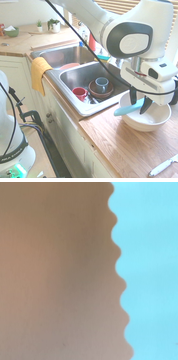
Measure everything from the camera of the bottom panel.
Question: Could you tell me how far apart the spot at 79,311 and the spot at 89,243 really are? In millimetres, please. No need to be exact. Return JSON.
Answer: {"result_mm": 33}

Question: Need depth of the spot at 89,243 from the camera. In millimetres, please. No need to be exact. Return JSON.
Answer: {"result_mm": 203}

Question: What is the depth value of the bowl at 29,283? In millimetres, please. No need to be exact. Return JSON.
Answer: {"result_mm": 189}

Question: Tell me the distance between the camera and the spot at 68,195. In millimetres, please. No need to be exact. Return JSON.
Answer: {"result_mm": 182}

